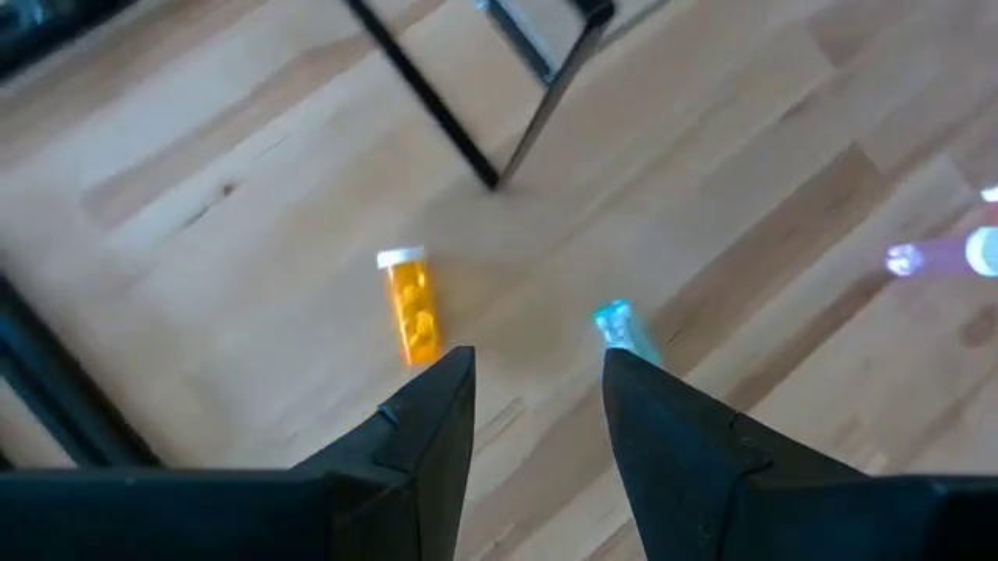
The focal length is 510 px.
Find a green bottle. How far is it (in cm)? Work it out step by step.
Location: (619, 329)
Opposite edges: (608, 348), (647, 327)
Size in pixels = sqrt((647 - 608)**2 + (348 - 327)**2) = 44 px
Physical size ~ 2.8 cm
Depth = focal length * physical size / size in pixels = 510 * 2.8 / 44 = 32.5 cm
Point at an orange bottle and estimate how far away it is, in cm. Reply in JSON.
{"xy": [409, 306], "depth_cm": 27.9}
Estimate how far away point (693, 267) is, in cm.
31.4
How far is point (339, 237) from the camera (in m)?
0.287
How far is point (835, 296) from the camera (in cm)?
32.5
